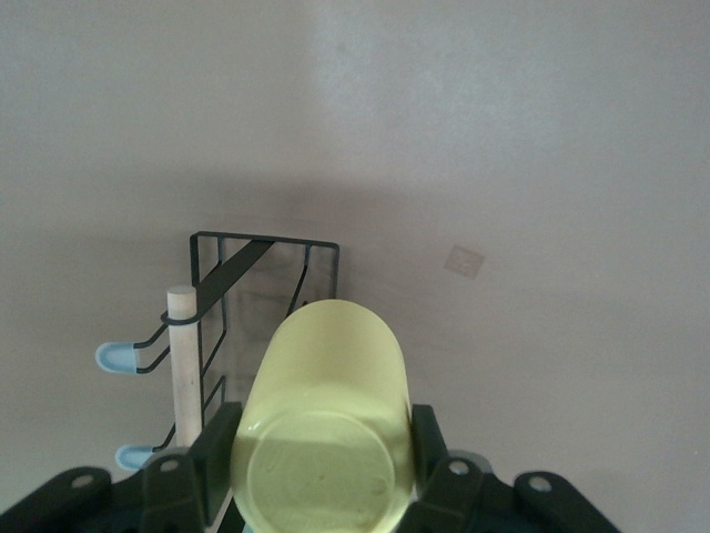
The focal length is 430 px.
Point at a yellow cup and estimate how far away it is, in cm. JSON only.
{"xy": [322, 452], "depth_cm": 13.1}
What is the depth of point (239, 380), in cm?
42.1
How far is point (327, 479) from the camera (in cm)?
13.1
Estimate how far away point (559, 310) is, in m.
0.381
